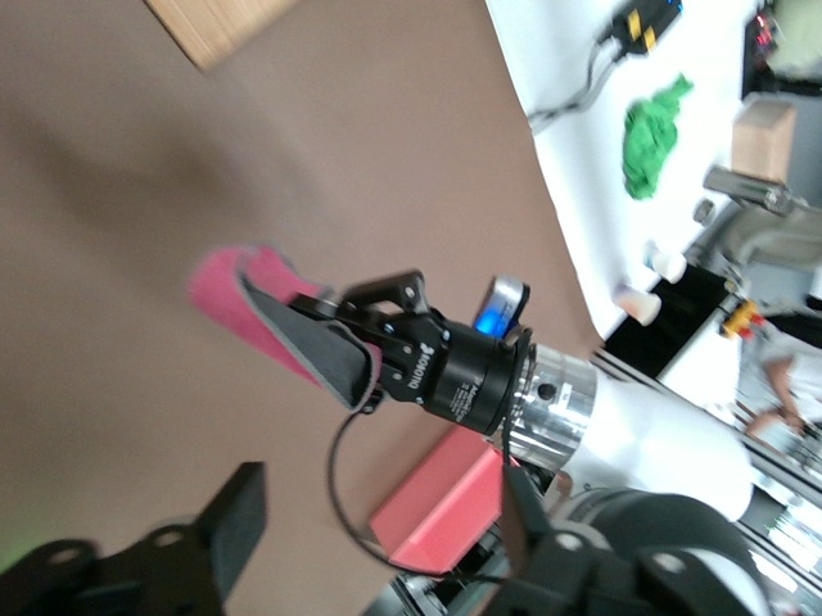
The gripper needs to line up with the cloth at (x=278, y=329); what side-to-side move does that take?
Probably 2.9 in left.
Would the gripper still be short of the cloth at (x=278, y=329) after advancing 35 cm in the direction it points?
no
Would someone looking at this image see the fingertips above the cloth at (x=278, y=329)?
No.
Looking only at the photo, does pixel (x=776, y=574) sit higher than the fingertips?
No.
